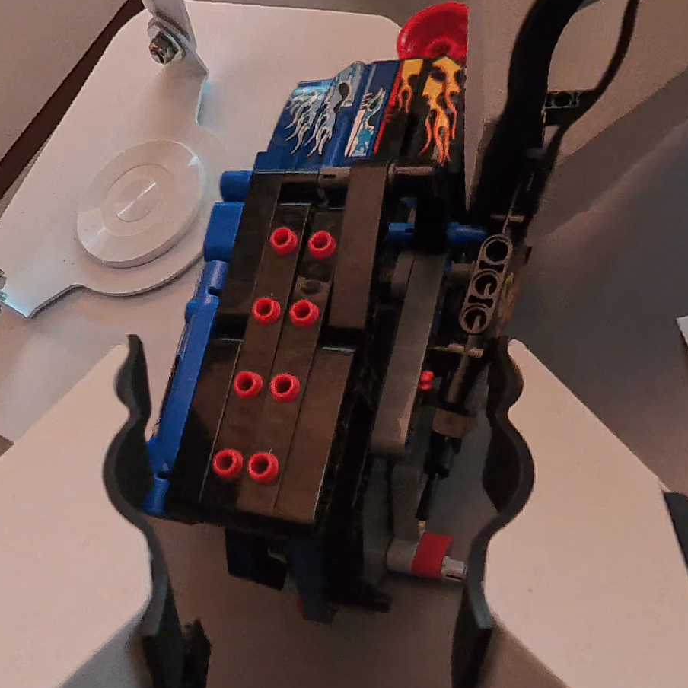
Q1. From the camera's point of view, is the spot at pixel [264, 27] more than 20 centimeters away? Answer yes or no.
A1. Yes

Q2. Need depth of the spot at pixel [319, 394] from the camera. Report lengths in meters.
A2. Maybe 0.117 meters.

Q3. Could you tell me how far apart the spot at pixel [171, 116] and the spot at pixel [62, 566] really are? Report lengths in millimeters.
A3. It's about 252 millimeters.

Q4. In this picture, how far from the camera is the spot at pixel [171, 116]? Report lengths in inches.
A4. Looks like 11.2 inches.

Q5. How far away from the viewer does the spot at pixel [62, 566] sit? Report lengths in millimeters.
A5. Looks like 73 millimeters.

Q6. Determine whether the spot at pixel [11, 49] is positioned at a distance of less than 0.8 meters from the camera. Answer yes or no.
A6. Yes

